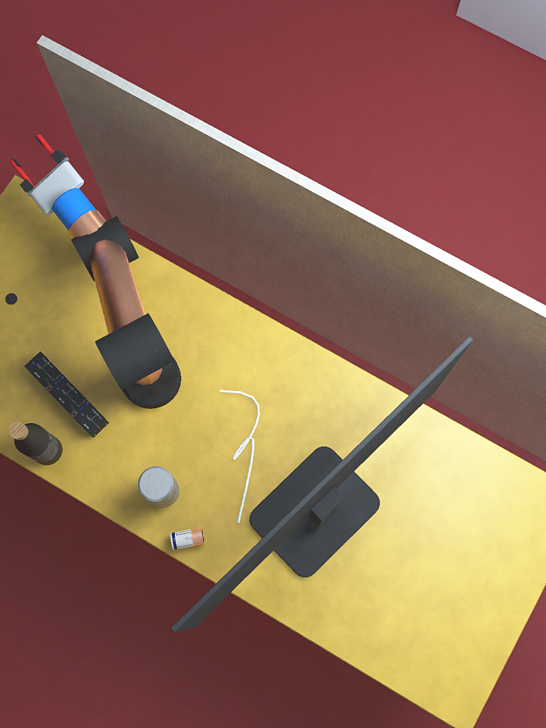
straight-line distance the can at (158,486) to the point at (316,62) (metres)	1.6
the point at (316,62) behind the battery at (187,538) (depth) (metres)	1.0
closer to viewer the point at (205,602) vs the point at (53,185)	point at (205,602)
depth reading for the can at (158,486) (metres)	1.8
